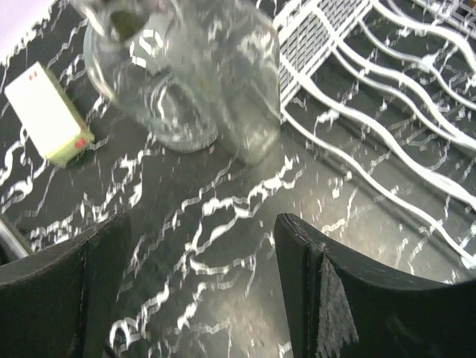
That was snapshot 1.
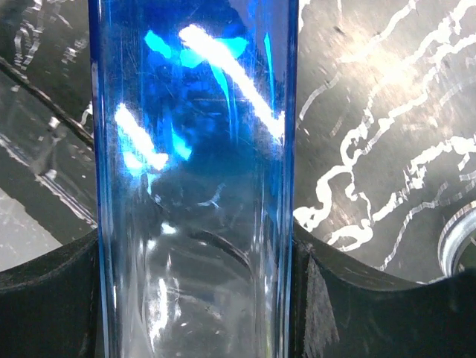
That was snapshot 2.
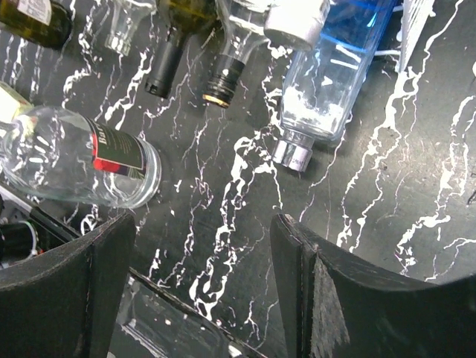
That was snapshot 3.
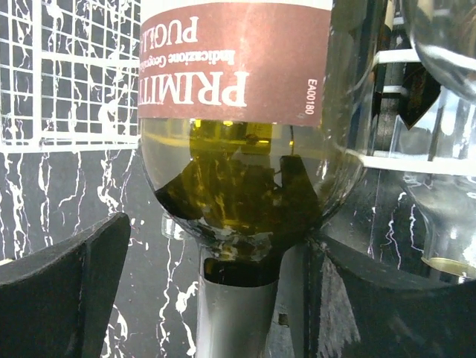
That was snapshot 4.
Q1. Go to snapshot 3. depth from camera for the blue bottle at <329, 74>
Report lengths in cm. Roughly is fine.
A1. 26 centimetres from the camera.

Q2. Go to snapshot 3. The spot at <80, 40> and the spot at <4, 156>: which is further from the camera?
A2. The spot at <80, 40>, by depth.

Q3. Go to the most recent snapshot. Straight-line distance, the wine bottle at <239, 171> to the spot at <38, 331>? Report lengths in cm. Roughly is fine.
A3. Straight line: 6 centimetres.

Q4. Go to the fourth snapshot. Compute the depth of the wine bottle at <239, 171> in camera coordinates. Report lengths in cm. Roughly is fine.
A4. Close to 8 centimetres.

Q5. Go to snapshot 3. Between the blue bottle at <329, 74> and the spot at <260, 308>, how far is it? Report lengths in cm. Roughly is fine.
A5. Roughly 25 centimetres in a straight line.

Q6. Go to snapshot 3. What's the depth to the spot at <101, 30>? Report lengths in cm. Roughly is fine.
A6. 47 centimetres.

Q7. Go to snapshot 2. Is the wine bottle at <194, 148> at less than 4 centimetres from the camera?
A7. No.

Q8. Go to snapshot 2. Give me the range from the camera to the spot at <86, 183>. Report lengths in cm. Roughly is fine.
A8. Its depth is about 33 centimetres.

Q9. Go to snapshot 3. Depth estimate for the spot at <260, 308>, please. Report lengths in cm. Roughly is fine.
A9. 35 centimetres from the camera.

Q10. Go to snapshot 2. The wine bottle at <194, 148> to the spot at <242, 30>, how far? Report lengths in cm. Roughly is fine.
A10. approx 3 centimetres

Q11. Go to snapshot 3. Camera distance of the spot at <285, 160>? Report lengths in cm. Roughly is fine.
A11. It's 29 centimetres away.

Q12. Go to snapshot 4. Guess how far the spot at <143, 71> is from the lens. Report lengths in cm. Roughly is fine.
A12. 9 centimetres.

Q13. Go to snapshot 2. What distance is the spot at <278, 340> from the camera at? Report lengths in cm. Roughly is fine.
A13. Maybe 11 centimetres.

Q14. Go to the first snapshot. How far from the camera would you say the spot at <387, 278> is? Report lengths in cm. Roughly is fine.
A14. About 7 centimetres from the camera.

